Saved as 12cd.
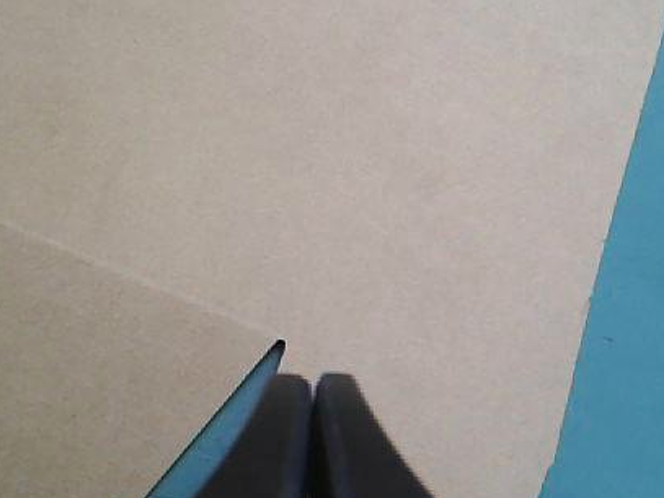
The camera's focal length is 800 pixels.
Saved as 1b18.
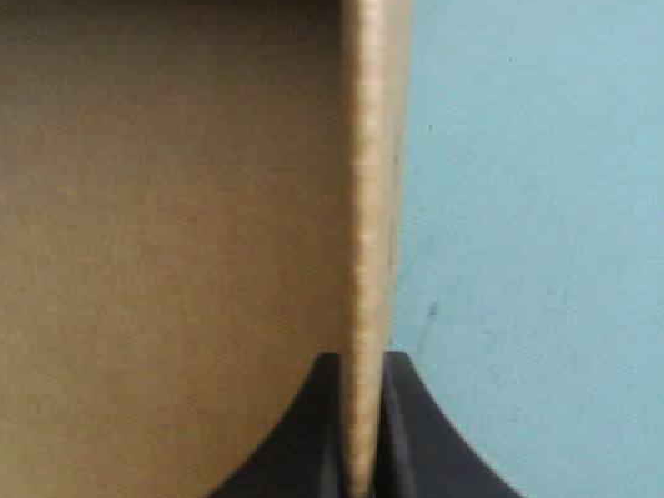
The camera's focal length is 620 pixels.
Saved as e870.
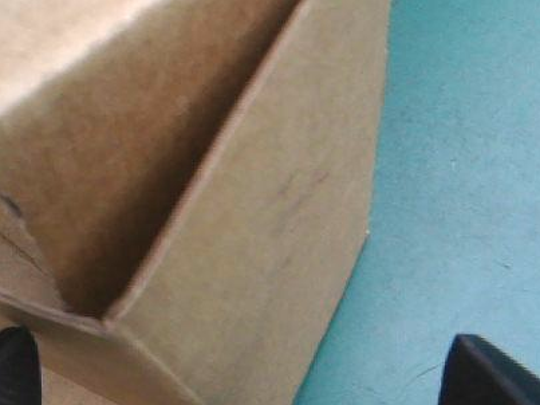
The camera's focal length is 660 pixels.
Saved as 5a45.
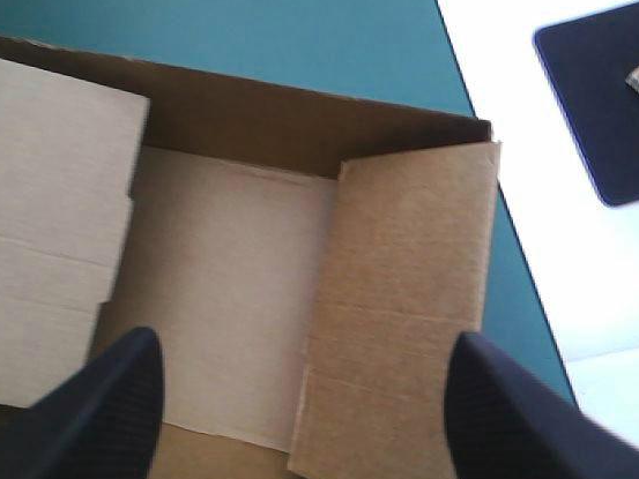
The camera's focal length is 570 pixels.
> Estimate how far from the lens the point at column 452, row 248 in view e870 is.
about 0.279m
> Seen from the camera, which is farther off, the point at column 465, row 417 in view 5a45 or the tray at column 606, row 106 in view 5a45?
the tray at column 606, row 106 in view 5a45
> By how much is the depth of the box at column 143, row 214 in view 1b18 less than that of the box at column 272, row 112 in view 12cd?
0.126m
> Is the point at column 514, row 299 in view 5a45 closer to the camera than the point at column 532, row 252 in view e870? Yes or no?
no
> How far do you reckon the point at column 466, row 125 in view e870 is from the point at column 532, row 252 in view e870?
about 0.062m
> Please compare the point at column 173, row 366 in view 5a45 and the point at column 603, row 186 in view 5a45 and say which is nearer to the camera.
the point at column 173, row 366 in view 5a45
